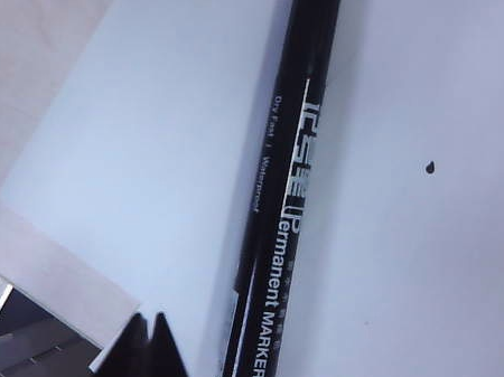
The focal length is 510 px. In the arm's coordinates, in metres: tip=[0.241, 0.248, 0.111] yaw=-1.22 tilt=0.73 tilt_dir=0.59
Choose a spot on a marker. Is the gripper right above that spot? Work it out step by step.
Marker: at (250, 359)
Spot straight below the gripper: (224, 267)
Gap right in the picture ≈ 0.012 m
Gap up in the picture ≈ -0.023 m
Picture right, in the arm's axes = (cos(yaw), sin(yaw)) = (cos(-1.22), sin(-1.22)) = (0.344, -0.939)
Picture up, in the arm's axes = (-sin(yaw), cos(yaw)) = (0.939, 0.344)
Move = gap right * picture right + gap up * picture up = 0.012 * (0.344, -0.939) + (-0.023) * (0.939, 0.344) = (-0.017, -0.019) m
Target = tip + move = (0.241, 0.248) + (-0.017, -0.019) = (0.224, 0.229) m
Distance to move = sqrt((-0.017)^2 + (-0.019)^2) = 0.025 m
Lined up (within 0.02 m)? 0.025 >= 0.02, so no
